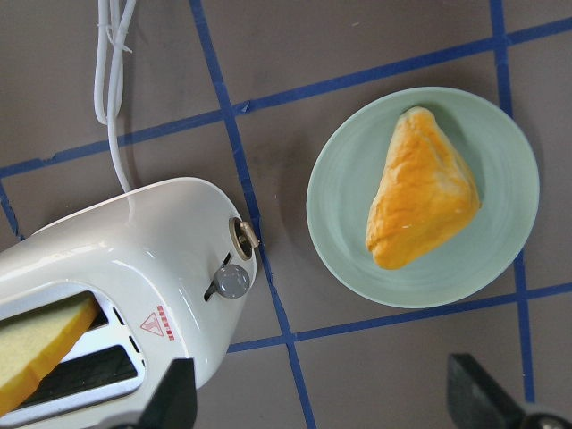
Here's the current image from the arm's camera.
Operator: Tell me how far into the scene point (290, 300) sits, measured from the camera. Report lengths in millimeters. Digits only.
Robot: 426
Operator: Tell me the distance between point (375, 290) and point (443, 255). Report lengths in millimeters. Digits only.
Robot: 72
Operator: Is distance camera to point (124, 33) smaller than 500 mm? True or false?
Robot: True
Operator: How far does point (112, 64) lie from the point of view of this shot? Report lengths in millimeters. Digits only.
Robot: 354
Operator: Depth reading at point (375, 290)? Report lengths in millimeters. Digits only.
Robot: 395
Operator: I'd like the distance from the camera to point (443, 255). Report lengths in millimeters. Digits only.
Robot: 391
Operator: What's the z-distance of point (282, 60) from the camera? Report lengths in millimeters. Digits only.
Robot: 357
Operator: Checking: how far is point (538, 234) from my camera right now? Report lengths in millimeters. Digits only.
Robot: 386
